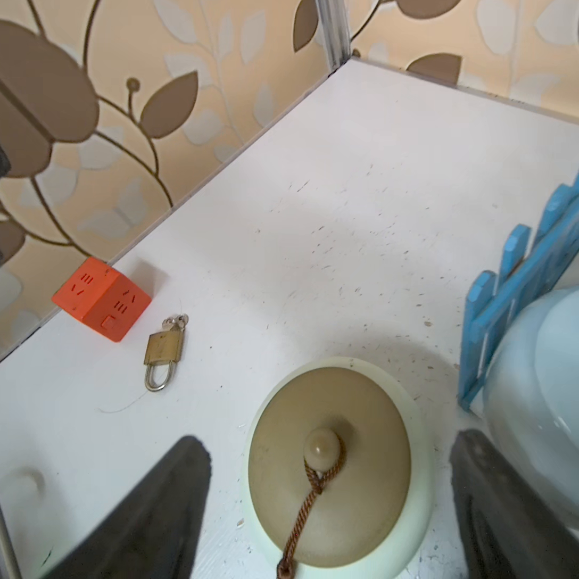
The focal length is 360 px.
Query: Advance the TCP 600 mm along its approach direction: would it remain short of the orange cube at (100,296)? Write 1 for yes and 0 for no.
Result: 0
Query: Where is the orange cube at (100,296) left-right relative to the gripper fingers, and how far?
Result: left by 23.7 cm
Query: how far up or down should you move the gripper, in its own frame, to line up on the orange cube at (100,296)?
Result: down by 11.8 cm
